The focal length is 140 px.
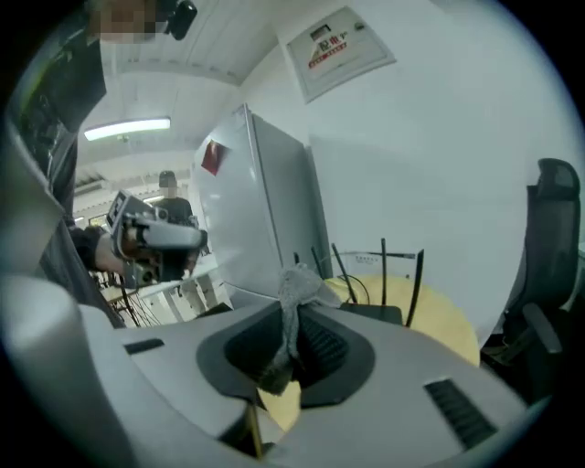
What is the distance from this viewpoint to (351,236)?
0.637 m

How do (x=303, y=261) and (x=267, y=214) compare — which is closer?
(x=267, y=214)

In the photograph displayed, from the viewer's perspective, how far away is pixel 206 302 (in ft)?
4.440

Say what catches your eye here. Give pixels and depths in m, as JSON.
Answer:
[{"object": "bunched grey cloth", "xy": [293, 291], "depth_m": 0.094}]

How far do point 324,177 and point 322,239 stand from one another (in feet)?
1.543

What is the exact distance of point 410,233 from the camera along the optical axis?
0.455 metres

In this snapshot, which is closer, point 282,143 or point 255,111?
point 282,143

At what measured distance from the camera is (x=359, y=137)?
481 mm

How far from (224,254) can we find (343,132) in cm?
89.5

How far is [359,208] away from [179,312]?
1584 millimetres

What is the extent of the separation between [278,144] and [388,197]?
566mm

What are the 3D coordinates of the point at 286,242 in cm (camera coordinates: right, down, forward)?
(-2.6, 3.9, 63.1)

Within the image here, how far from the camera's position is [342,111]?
1.586 ft

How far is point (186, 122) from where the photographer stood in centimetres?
166.4

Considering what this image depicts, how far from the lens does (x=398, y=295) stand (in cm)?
39.2

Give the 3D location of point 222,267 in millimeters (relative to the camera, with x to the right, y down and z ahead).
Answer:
(-453, 216, 833)

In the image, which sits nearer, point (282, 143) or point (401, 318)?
point (401, 318)

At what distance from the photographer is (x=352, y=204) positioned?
0.594m
